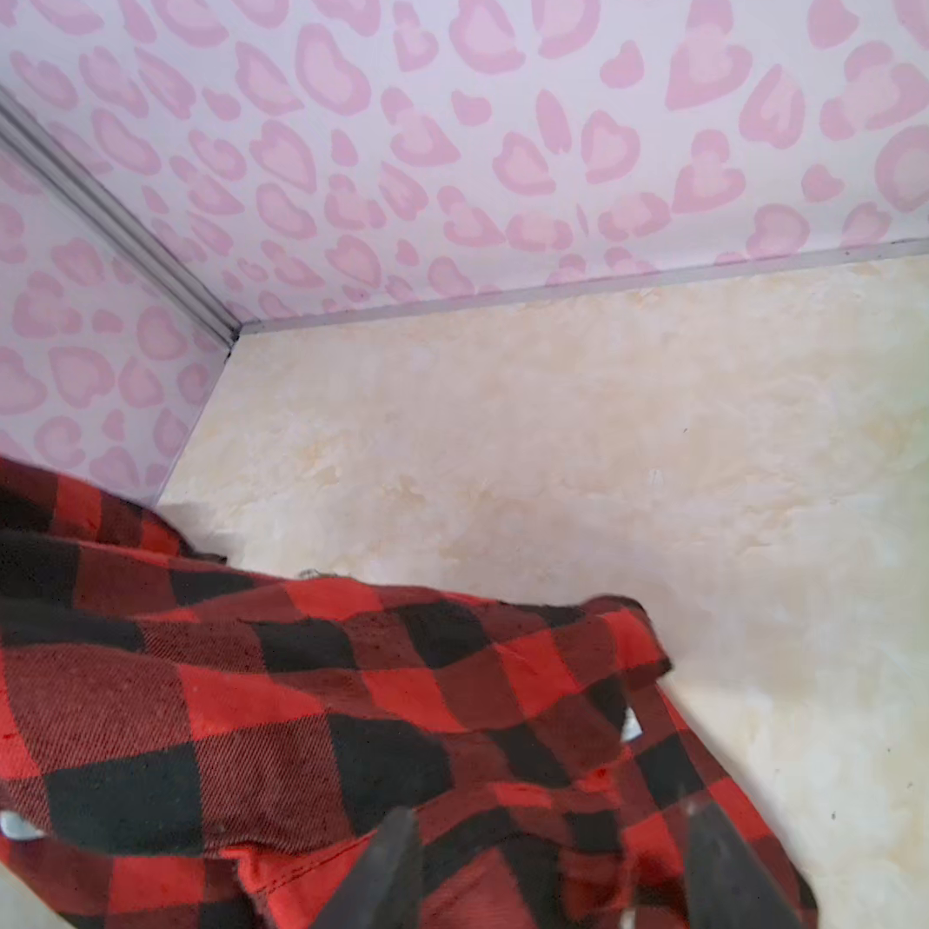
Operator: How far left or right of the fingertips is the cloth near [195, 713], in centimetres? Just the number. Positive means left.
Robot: 10
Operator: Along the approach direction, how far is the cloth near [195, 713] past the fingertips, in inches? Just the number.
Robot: 3
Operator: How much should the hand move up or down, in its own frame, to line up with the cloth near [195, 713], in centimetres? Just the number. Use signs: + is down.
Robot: 4
